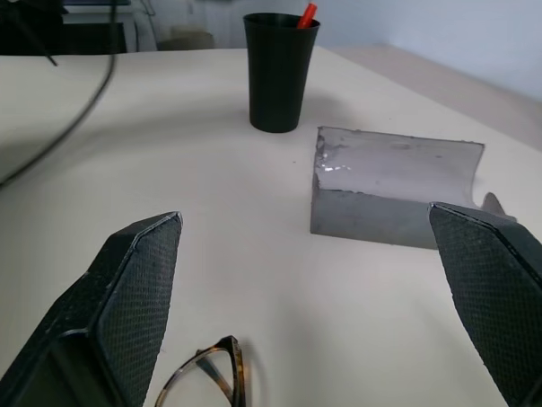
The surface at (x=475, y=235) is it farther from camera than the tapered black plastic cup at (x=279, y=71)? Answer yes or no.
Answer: no
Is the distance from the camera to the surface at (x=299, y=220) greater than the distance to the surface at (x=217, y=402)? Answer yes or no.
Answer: yes
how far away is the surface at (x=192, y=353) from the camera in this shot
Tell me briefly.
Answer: 0.189 metres from the camera.
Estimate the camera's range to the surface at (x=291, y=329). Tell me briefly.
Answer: Approximately 0.204 metres.
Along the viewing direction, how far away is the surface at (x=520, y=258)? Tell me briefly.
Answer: Its depth is about 0.066 metres.
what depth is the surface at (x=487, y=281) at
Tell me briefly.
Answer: That's 0.075 metres.
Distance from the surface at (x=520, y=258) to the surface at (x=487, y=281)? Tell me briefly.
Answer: Looks like 0.010 metres.
